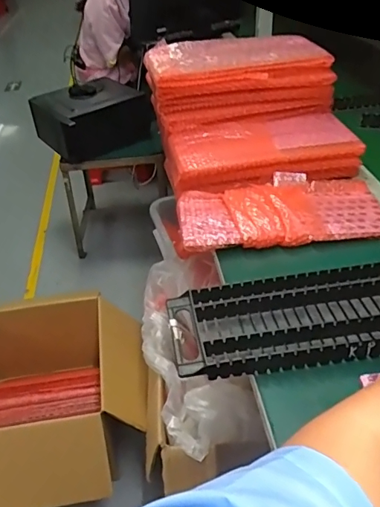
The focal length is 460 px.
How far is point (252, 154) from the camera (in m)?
0.88
